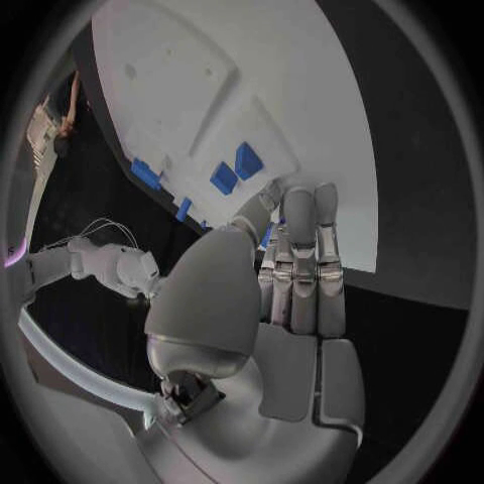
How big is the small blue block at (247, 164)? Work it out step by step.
Real span: about 1.8 cm
Edges: (237, 151), (254, 173)
Span in pixels = sqrt((254 - 237)^2 + (173 - 151)^2) = 28 px
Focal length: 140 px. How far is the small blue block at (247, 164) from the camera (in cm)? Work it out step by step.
Distance = focal length * real span / span in pixels = 140 * 1.8 / 28 = 9.0 cm
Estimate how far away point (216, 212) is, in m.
0.252
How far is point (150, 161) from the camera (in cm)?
17.9
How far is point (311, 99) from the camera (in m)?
0.053
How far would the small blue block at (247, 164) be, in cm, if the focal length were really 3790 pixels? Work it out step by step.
Distance = focal length * real span / span in pixels = 3790 * 1.8 / 28 = 243.6 cm
